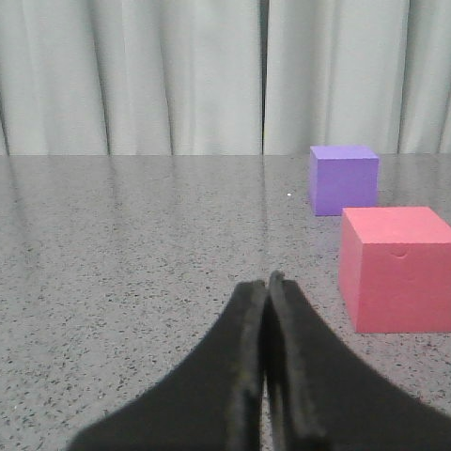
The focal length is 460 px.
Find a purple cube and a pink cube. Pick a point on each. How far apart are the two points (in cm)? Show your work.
Purple cube: at (343, 173), depth ≈ 45.5 cm
Pink cube: at (401, 254), depth ≈ 26.4 cm
Gap in the image plane ≈ 5.9 cm
Depth gap = 45.5 - 26.4 = 19.1 cm
Straight-line distance = √(gap in the image plane² + depth gap²) = √(5.9² + 19.1²) = 20.0 cm
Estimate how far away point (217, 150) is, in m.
0.724
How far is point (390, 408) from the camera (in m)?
0.066
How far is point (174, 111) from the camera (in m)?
0.705
